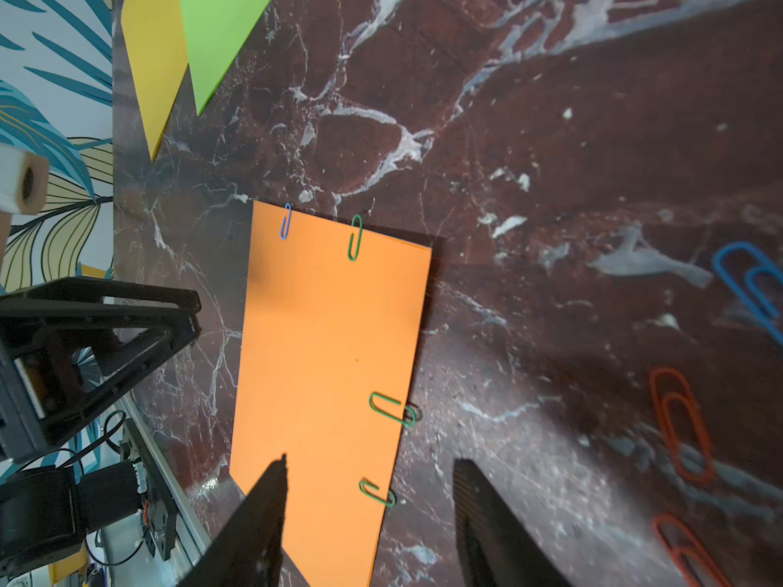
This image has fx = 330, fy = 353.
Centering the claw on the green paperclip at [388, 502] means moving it 0.009 meters to the right and 0.072 meters down.
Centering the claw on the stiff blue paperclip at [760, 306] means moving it 0.093 meters to the right and 0.049 meters up.
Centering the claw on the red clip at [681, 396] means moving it 0.083 meters to the right and 0.025 meters up.
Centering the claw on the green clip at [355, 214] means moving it 0.008 meters to the left and 0.044 meters up.
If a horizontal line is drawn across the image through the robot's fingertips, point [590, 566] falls below it.
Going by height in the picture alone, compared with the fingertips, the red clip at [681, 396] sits higher.
